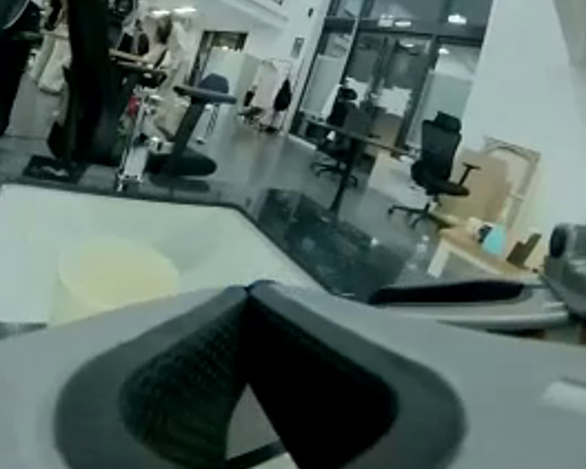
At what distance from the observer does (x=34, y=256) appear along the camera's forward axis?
12.30 inches

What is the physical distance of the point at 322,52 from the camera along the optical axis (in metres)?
5.938

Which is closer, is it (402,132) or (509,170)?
(509,170)

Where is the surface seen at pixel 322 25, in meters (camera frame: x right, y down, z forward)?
(0.696, -4.015, 5.705)

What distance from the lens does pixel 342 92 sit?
3.722 metres

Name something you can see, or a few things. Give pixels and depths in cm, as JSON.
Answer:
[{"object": "mug", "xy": [116, 274], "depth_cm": 20.5}]

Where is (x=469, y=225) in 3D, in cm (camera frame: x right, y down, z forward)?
(88.2, -0.9, 164.9)

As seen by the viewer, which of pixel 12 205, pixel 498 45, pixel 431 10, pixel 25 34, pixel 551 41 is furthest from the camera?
pixel 431 10

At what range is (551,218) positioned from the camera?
11.620 ft

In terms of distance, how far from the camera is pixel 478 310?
171 mm

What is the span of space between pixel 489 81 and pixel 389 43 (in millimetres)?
2030

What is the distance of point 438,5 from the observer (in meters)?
4.436

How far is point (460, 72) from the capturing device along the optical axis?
4441mm

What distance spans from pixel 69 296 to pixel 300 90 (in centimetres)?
660.2

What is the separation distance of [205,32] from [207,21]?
0.832 feet

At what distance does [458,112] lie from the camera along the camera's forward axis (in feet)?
14.869

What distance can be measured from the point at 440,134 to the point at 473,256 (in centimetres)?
236.1

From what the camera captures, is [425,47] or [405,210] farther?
[425,47]
